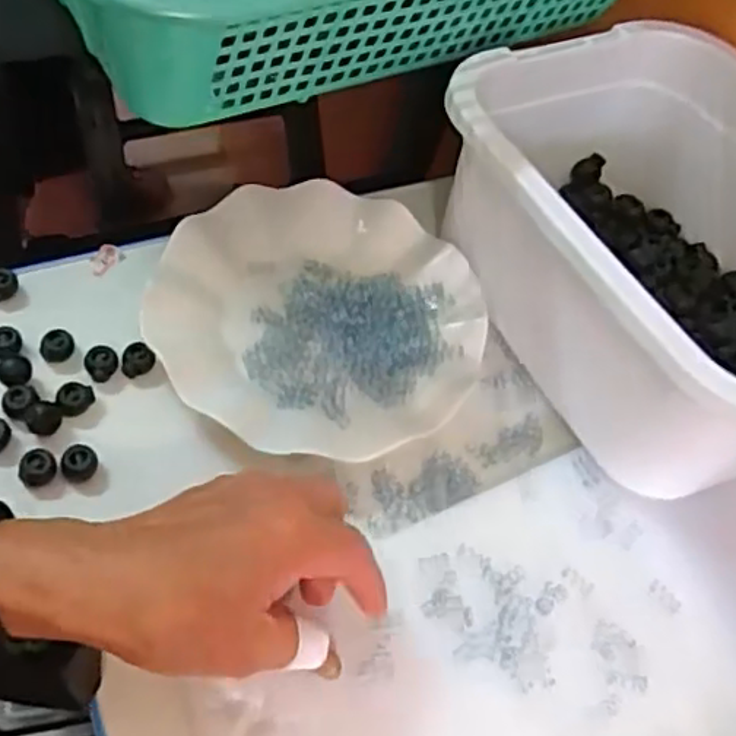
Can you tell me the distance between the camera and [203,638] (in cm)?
30.5

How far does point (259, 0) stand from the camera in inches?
12.67

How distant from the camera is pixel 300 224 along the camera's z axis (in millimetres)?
506

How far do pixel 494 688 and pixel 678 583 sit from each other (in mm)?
112

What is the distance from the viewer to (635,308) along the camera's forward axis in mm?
388

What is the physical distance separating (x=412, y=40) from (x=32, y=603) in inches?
12.87

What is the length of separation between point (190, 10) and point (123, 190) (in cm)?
39.1

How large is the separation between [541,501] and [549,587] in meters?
0.044

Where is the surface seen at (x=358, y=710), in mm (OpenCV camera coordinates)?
(-8, 143, 375)

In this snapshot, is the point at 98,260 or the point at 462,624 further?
the point at 98,260

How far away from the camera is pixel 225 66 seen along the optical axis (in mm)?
368

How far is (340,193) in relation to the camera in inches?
20.30

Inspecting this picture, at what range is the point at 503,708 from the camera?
1.286 ft

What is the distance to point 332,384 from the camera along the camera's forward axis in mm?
457

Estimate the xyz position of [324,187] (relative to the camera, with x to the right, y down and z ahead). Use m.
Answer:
(-0.030, -0.116, 0.513)

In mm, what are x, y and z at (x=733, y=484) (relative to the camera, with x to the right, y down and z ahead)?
(184, 55, 475)

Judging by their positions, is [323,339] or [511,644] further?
[323,339]

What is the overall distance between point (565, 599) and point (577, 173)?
0.287 metres

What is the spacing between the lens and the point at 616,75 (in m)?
0.520

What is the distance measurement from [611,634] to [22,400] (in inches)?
12.00

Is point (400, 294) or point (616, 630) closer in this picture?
point (616, 630)
